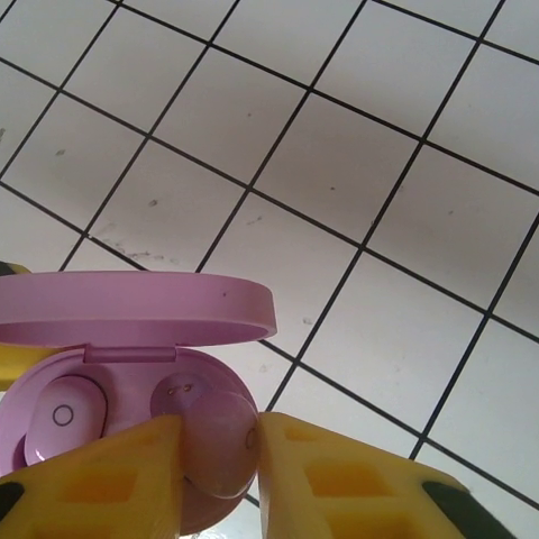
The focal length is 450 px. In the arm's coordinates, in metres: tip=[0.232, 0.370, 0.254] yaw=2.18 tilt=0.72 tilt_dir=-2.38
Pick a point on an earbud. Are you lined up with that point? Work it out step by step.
Earbud: pixel (221, 431)
Spot straight below the gripper: (219, 437)
Error right in the picture: about 0.002 m
Error up in the picture: about 0.002 m
Picture right, in the arm's axes = (cos(yaw), sin(yaw)) = (cos(2.18), sin(2.18)) = (-0.572, 0.820)
Picture up, in the arm's axes = (-sin(yaw), cos(yaw)) = (-0.820, -0.572)
Move = error right * picture right + error up * picture up = 0.002 * (-0.572, 0.820) + 0.002 * (-0.820, -0.572) = (-0.003, 0.000) m
New position = tip + move = (0.232, 0.370) + (-0.003, 0.000) = (0.229, 0.370) m
Length of the move = sqrt((-0.003)^2 + 0.000^2) = 0.003 m
Lined up (within 0.02 m)? 0.003 < 0.02, so yes
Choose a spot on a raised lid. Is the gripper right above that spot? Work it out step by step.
Raised lid: pixel (121, 309)
Spot straight below the gripper: (219, 437)
Error right in the picture: about -0.011 m
Error up in the picture: about 0.024 m
Picture right, in the arm's axes = (cos(yaw), sin(yaw)) = (cos(2.18), sin(2.18)) = (-0.572, 0.820)
Picture up, in the arm's axes = (-sin(yaw), cos(yaw)) = (-0.820, -0.572)
Move = error right * picture right + error up * picture up = -0.011 * (-0.572, 0.820) + 0.024 * (-0.820, -0.572) = (-0.013, -0.023) m
New position = tip + move = (0.232, 0.370) + (-0.013, -0.023) = (0.219, 0.347) m
Length of the move = sqrt((-0.013)^2 + (-0.023)^2) = 0.026 m
Lined up (within 0.02 m)? 0.026 >= 0.02, so no
